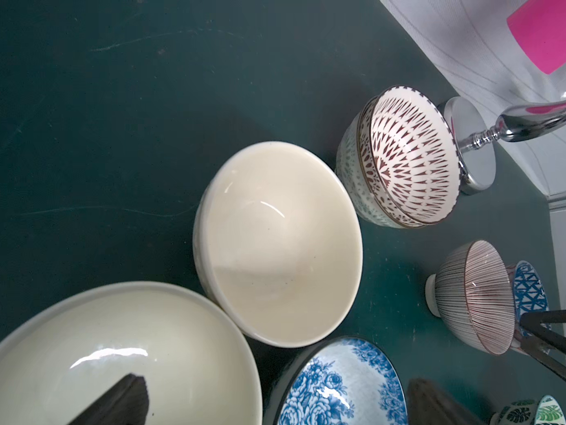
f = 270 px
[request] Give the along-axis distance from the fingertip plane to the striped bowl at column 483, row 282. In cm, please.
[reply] Approximately 19.0cm.
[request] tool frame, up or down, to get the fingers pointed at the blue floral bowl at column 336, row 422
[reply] It's down in the gripper's frame.
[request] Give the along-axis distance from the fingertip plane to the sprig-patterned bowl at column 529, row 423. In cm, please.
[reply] Approximately 12.4cm.
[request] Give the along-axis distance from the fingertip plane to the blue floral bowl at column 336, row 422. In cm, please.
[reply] Approximately 6.7cm.
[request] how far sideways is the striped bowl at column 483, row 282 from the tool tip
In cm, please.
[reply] Estimate: 23.1cm to the right.
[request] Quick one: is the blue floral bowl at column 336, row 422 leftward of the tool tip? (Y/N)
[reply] N
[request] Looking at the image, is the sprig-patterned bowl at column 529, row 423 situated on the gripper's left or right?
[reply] Should be right.
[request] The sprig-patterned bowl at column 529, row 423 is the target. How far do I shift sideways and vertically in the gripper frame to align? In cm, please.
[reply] Shift 28.5cm to the right and 22.5cm down.
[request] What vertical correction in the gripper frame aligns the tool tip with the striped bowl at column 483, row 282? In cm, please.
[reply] Go 9.1cm down.
